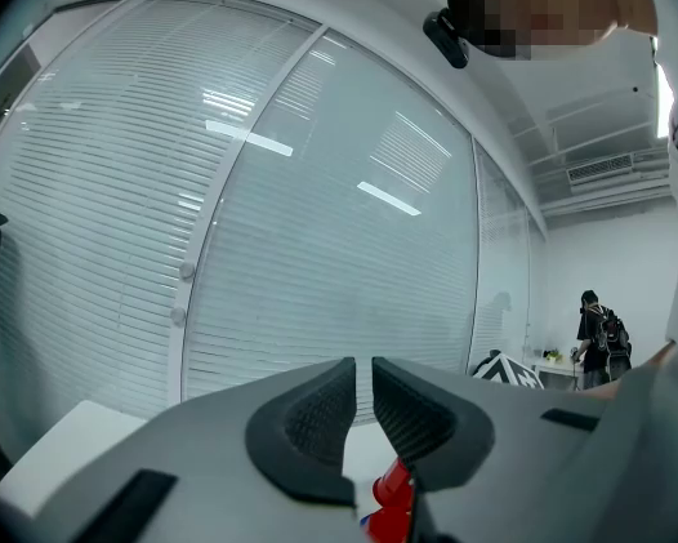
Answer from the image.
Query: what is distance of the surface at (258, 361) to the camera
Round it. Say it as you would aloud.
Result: seventeen inches
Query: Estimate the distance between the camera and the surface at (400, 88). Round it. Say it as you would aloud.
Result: twenty-seven inches
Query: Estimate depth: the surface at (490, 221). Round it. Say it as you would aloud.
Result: thirty-six inches
